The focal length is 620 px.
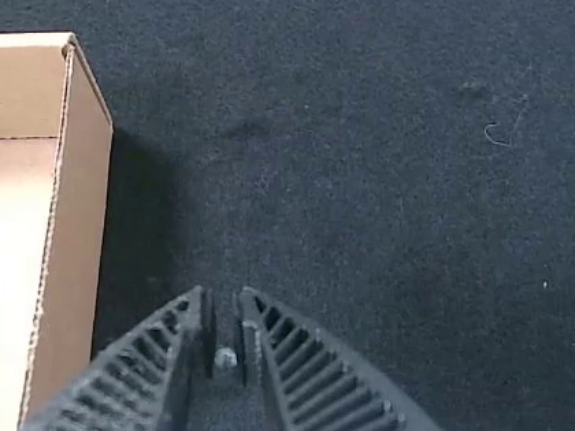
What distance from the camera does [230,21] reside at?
266 millimetres

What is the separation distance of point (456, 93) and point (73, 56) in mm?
143

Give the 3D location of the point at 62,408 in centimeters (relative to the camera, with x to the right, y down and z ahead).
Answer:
(-3.5, 3.0, 9.7)

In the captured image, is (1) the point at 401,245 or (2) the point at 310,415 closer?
(2) the point at 310,415

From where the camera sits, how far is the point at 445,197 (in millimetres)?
226

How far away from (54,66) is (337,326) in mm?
129

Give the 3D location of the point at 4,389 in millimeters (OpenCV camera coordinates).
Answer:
(-92, 56, 199)

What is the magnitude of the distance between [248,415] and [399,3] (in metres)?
0.179

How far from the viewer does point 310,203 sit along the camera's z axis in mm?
226

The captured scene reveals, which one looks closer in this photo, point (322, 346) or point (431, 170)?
point (322, 346)

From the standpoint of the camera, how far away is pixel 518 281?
211mm

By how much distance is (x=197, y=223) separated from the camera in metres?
0.224

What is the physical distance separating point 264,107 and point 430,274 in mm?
92

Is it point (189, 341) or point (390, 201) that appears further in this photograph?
point (390, 201)

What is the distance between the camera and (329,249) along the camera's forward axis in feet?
0.716

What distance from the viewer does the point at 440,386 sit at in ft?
0.644

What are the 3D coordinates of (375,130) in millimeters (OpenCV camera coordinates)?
(34, -32, 239)

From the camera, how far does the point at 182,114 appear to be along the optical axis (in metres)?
0.246

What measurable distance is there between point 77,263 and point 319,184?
0.090 m

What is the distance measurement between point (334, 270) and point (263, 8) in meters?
0.124

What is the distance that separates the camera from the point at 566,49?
253 millimetres
